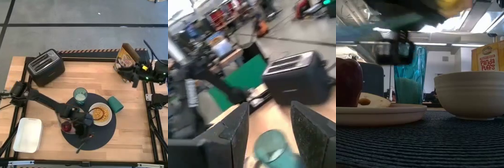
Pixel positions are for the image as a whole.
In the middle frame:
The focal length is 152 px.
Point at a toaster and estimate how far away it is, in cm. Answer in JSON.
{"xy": [295, 81], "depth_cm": 55.6}
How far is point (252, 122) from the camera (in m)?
0.73
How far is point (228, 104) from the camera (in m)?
2.00
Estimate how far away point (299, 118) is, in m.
0.09
